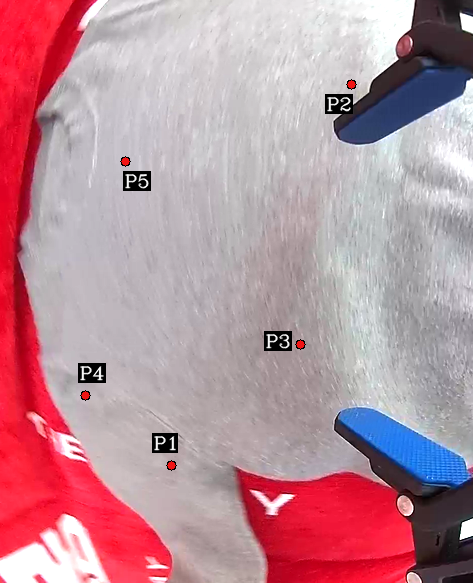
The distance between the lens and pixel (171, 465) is 24cm.
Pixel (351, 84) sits 15cm from the camera.
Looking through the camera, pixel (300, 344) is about 18cm away.
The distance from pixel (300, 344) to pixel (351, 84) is 16cm.
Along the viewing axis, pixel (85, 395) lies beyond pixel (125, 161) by 4cm.
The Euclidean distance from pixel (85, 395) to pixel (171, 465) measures 10cm.
